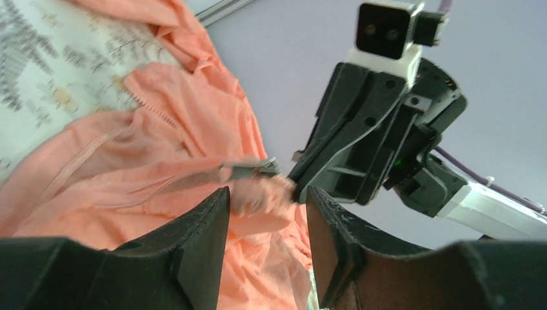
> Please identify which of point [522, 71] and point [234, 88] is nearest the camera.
point [234, 88]
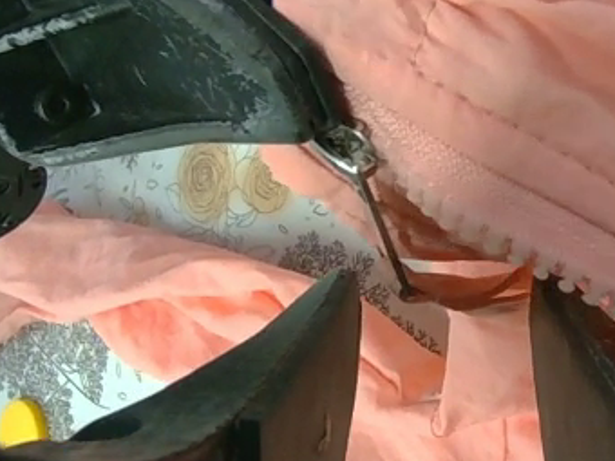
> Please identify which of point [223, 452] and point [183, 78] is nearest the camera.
point [223, 452]
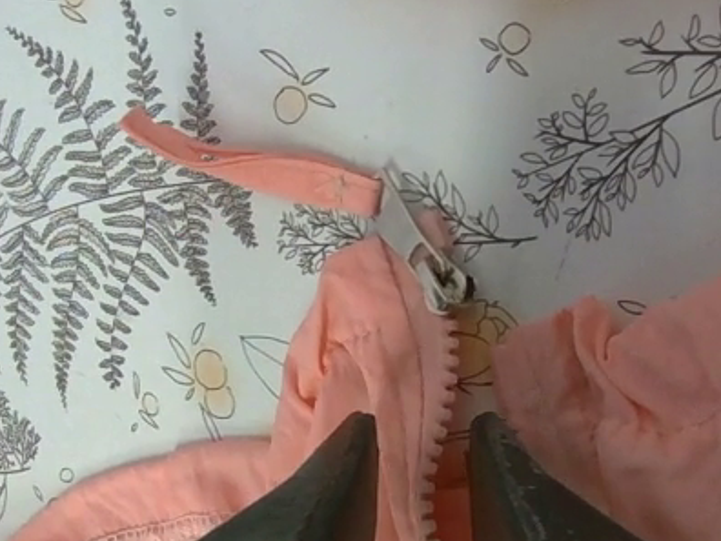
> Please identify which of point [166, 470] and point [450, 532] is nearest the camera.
point [450, 532]
